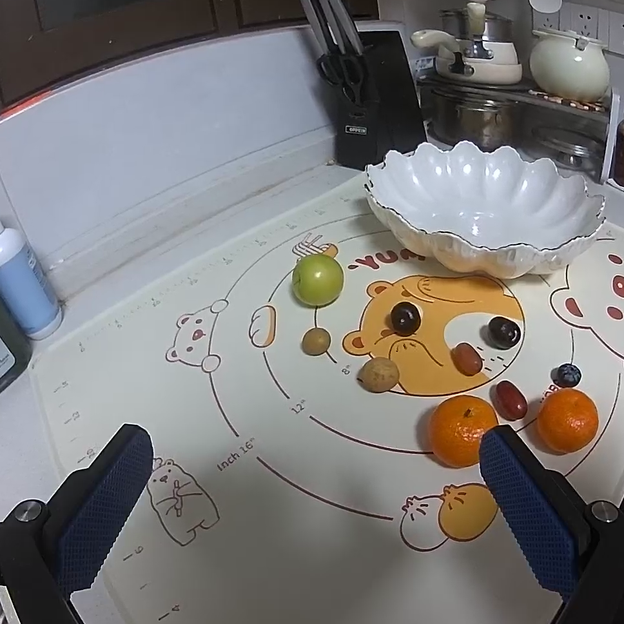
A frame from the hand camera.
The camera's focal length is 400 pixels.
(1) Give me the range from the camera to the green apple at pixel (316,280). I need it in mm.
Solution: 354
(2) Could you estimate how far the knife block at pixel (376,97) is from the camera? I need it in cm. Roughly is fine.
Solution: 54
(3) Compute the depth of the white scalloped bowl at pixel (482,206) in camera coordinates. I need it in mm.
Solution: 483
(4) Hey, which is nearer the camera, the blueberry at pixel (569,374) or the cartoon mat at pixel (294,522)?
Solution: cartoon mat
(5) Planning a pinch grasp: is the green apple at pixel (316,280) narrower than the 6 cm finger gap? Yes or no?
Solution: Yes.
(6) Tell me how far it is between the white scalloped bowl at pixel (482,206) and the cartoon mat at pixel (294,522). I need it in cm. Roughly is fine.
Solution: 44
